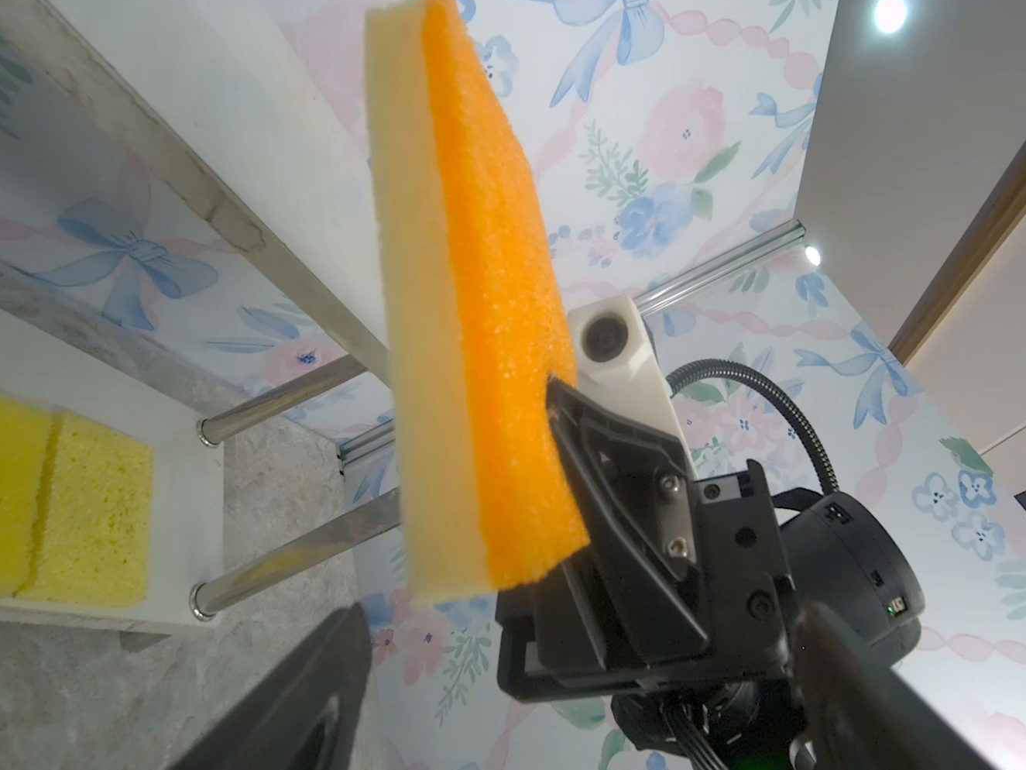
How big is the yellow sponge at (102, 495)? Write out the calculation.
Real size: about 11.9 cm
Opposite edges: (79, 603), (117, 432)
Apparent size = sqrt((117 - 79)^2 + (603 - 432)^2) = 175 px
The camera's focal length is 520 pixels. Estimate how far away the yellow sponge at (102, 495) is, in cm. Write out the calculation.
Depth = focal length * real size / apparent size = 520 * 11.9 / 175 = 35.4 cm
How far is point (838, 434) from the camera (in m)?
0.835
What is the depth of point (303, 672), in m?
0.075
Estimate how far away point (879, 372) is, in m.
0.867
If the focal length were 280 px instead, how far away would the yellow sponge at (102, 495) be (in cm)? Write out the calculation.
Depth = focal length * real size / apparent size = 280 * 11.9 / 175 = 19.0 cm
